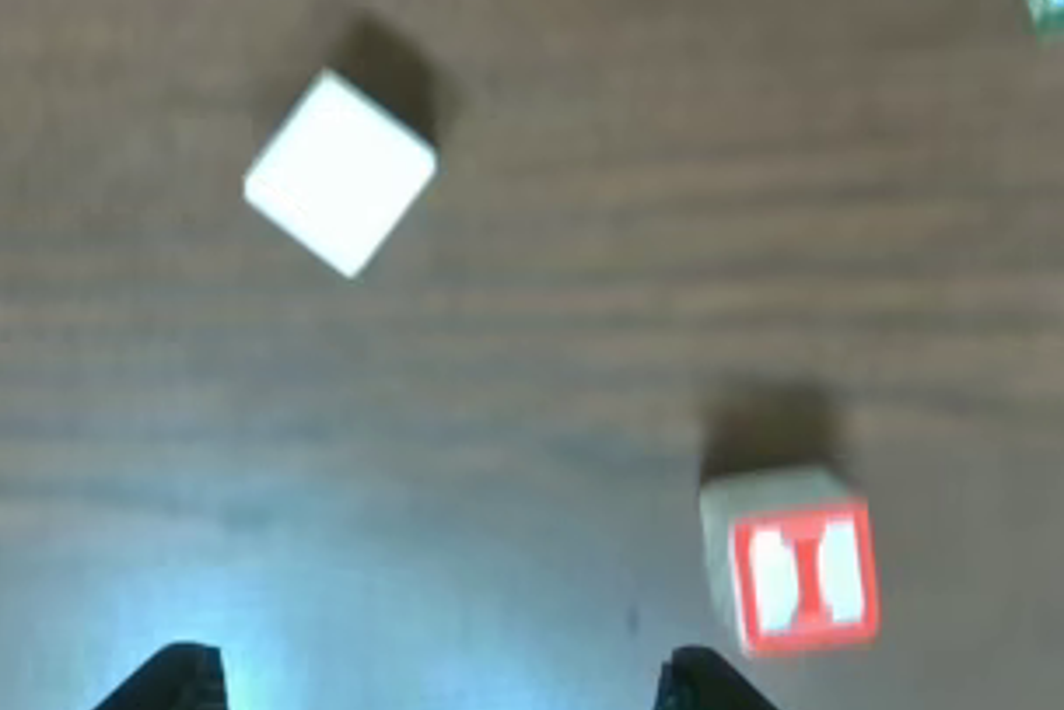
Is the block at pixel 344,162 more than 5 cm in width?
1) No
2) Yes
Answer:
1)
